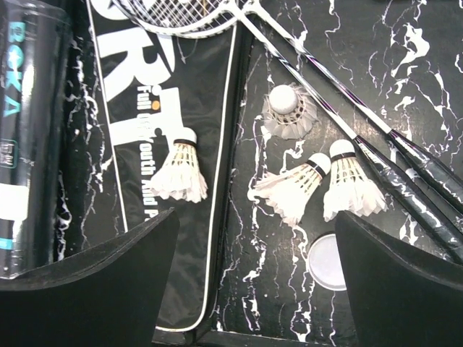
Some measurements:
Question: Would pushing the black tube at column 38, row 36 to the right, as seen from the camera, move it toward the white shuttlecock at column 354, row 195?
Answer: Yes

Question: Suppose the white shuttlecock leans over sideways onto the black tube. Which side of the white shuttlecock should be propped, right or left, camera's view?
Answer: Left

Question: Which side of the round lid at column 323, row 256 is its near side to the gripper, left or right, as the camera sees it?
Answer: Left

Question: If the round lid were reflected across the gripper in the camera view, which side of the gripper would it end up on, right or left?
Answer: Left

